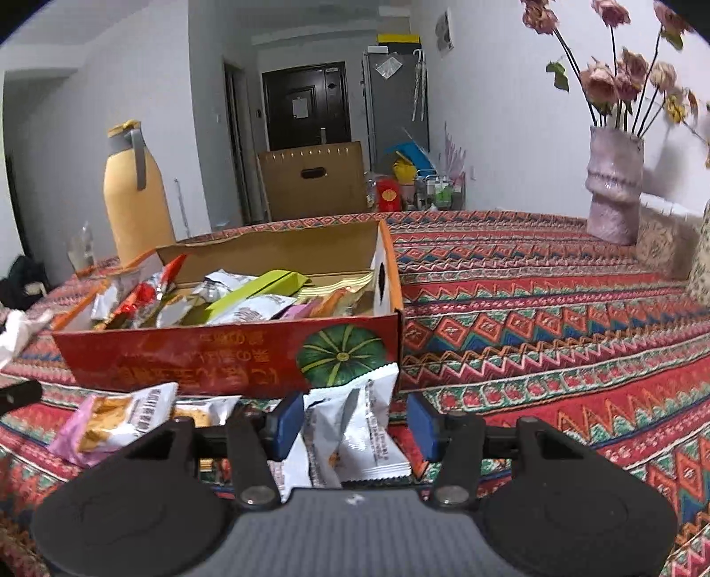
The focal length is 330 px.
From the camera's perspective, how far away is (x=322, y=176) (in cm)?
114.5

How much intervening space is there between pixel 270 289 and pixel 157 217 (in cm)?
42.3

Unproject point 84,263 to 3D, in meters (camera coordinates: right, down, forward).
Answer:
(-0.635, -0.134, 0.566)

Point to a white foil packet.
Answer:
(355, 426)

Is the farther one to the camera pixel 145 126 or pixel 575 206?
pixel 145 126

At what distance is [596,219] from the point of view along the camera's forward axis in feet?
1.74

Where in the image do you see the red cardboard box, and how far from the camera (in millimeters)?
(221, 355), 214 millimeters

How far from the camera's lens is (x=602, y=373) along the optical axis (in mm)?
223

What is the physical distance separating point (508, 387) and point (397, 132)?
3011 millimetres

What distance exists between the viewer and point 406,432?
0.20m

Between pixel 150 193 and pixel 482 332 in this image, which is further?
pixel 150 193

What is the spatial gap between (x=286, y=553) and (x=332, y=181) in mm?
1243

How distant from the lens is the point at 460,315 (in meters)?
0.32

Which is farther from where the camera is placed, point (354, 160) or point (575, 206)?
point (354, 160)

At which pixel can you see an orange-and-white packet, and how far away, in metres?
[129, 417], 0.177 metres

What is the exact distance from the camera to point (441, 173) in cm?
238.5

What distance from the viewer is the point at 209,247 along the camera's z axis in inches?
15.98

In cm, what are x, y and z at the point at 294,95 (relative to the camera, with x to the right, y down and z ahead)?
(-87.7, -320.6, 383.8)

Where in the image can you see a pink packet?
(66,439)

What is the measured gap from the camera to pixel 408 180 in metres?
2.49

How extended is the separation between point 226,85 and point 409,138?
2.07 metres
